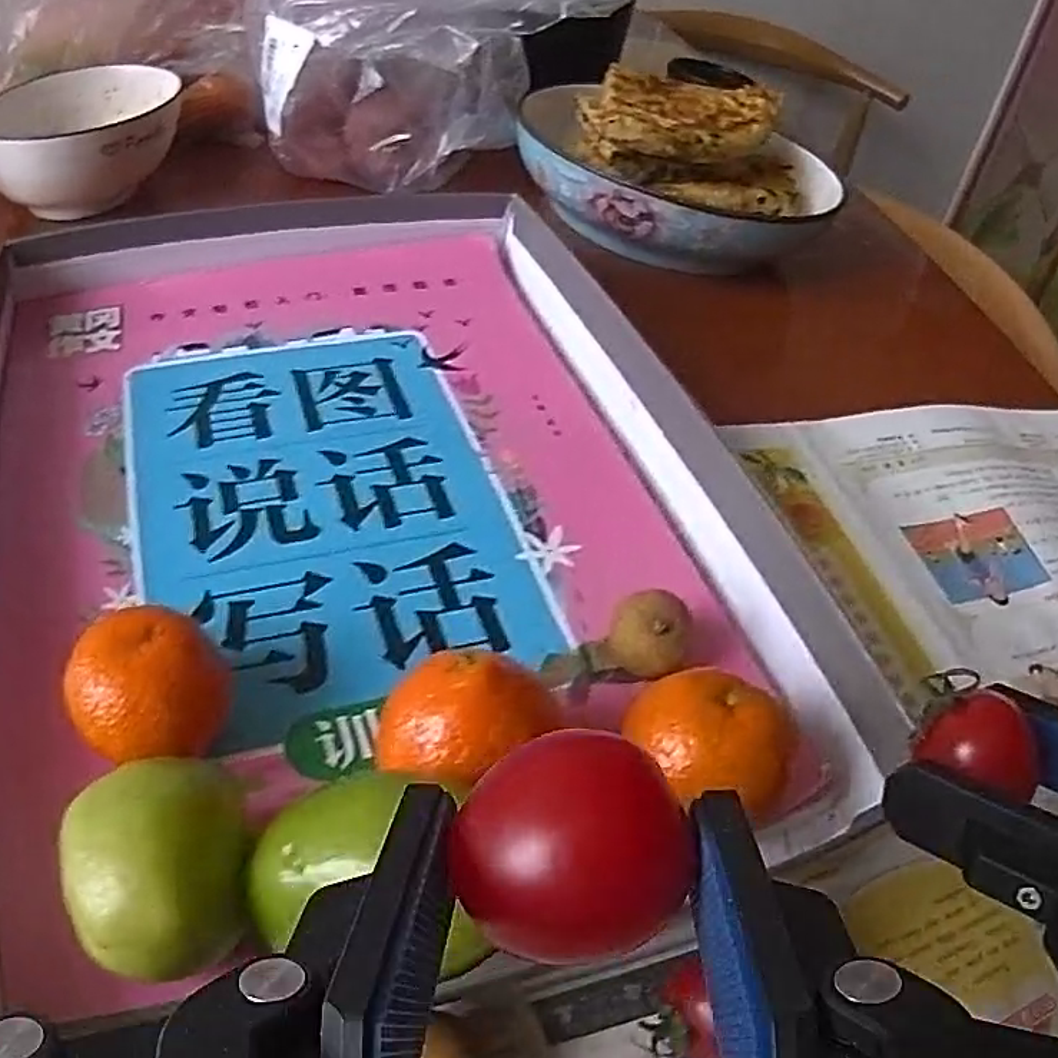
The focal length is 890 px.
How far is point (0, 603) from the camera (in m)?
0.21
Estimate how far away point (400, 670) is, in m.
0.23
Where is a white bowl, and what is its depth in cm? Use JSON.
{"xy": [69, 143], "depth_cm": 31.7}
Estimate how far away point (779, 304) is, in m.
0.43
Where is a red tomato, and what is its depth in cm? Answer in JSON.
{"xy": [570, 855], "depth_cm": 10.1}
